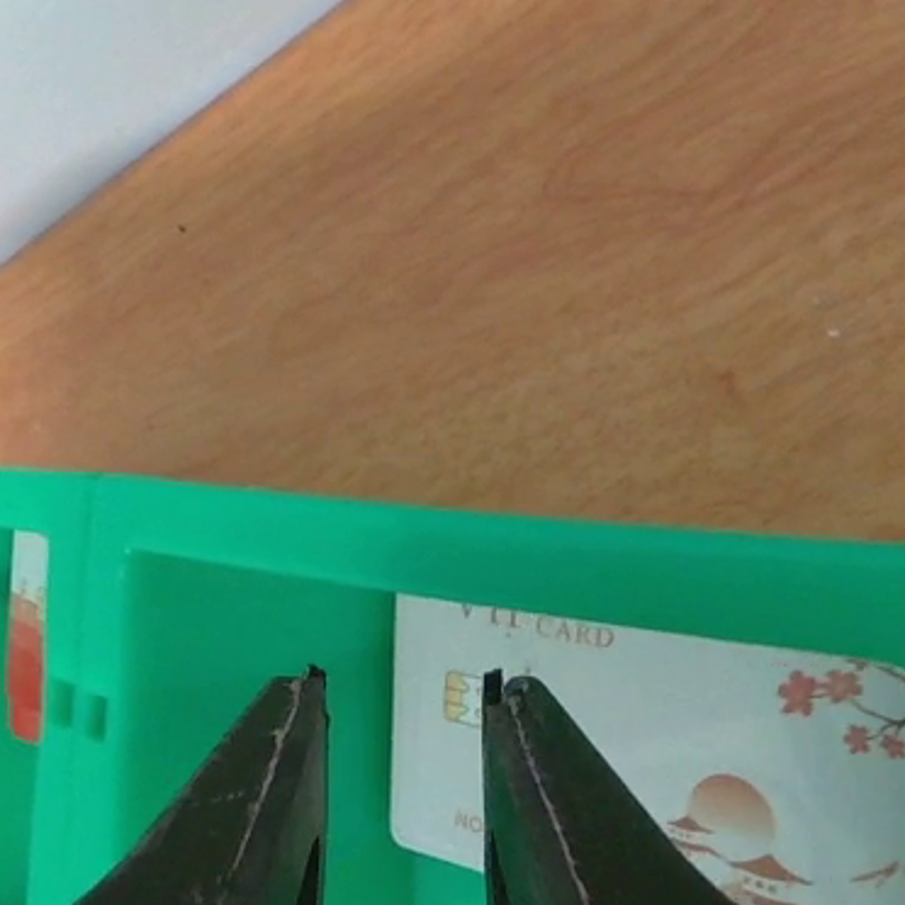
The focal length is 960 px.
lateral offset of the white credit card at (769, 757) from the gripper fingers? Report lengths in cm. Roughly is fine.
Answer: 5 to the right
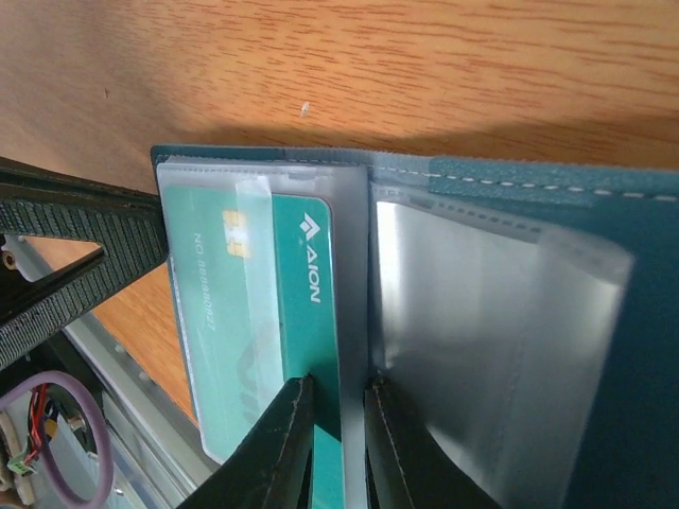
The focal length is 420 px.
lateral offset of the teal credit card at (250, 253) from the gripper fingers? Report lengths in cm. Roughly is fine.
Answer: 2 to the left
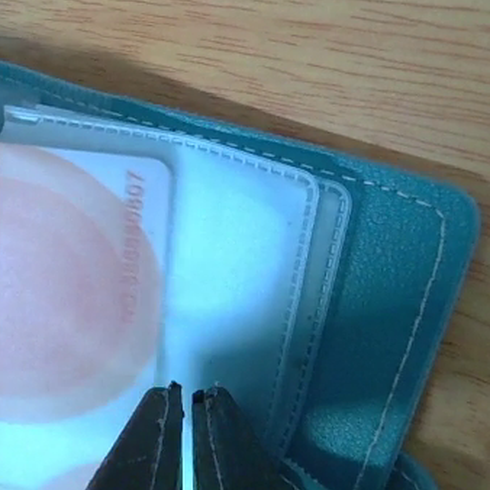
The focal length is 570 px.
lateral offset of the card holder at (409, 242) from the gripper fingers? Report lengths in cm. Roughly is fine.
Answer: 3 to the right
